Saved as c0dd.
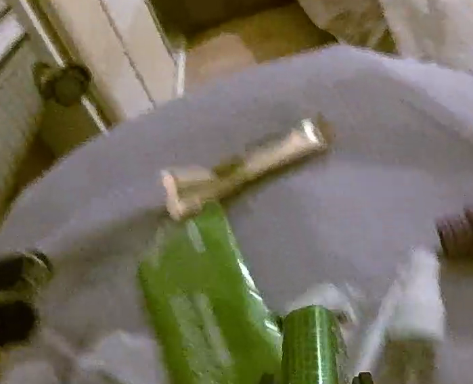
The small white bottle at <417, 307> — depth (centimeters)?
15.9 cm
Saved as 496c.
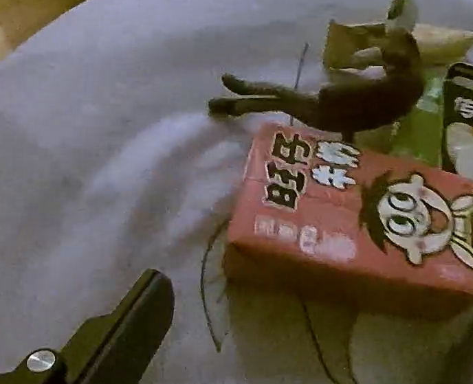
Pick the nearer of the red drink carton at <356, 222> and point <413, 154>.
the red drink carton at <356, 222>
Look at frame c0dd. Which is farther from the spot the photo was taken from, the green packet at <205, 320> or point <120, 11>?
point <120, 11>
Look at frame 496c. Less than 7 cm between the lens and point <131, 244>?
no
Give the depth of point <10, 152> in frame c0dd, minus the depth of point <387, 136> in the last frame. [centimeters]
29.8 cm
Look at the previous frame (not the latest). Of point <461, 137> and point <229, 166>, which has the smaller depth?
point <461, 137>
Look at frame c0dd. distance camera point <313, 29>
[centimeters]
155.0 cm
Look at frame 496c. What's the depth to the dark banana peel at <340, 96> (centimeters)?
15.0 cm
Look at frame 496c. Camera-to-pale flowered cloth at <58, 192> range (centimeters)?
15.0 cm
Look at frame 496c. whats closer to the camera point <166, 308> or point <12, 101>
point <166, 308>
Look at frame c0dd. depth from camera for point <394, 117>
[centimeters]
25.2 cm
